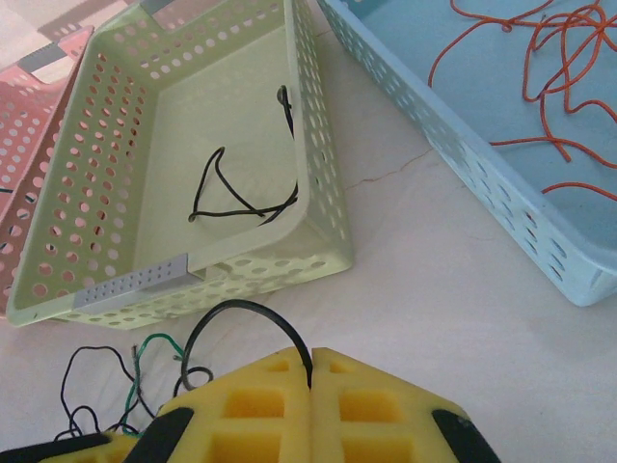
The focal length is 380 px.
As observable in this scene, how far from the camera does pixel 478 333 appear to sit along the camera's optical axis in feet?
0.601

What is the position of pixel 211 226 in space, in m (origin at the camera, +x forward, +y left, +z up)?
(0.293, 0.073, 0.004)

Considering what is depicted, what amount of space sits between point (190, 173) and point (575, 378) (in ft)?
0.985

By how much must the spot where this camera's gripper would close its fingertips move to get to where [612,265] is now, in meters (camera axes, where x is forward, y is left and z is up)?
(0.008, -0.082, 0.024)

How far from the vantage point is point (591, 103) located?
0.199 metres

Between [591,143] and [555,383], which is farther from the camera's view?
[591,143]

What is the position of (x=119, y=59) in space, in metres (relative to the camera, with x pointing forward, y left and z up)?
(0.374, 0.187, 0.171)

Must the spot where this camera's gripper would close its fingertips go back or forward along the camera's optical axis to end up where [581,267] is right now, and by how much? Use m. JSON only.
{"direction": "forward", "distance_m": 0.032}

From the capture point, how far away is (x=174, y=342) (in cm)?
26.3

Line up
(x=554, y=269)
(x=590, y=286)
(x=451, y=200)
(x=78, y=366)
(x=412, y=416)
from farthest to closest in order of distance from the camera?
(x=78, y=366)
(x=451, y=200)
(x=554, y=269)
(x=590, y=286)
(x=412, y=416)

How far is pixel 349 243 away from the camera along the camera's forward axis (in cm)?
22.6

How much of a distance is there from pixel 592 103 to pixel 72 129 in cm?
35.9

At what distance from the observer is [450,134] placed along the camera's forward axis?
155mm

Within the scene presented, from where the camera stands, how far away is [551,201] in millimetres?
190

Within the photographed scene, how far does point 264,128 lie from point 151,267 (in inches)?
6.65

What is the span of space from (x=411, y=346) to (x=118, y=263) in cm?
23.5

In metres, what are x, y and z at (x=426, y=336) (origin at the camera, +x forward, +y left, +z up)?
(0.194, -0.061, -0.054)

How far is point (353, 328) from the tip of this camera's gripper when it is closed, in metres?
0.123

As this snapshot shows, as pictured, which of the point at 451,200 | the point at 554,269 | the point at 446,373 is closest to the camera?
the point at 554,269

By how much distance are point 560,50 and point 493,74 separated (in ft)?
0.120

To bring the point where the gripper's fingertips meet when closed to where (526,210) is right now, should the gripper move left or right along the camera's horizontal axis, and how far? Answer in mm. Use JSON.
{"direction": "right", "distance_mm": 78}

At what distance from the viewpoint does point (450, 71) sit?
25.0 cm

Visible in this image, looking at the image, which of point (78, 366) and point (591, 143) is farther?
point (78, 366)

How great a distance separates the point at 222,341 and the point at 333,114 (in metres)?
0.182

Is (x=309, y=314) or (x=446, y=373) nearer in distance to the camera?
(x=446, y=373)

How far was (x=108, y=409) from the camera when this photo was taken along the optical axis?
26.8 cm

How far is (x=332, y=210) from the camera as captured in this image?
204mm
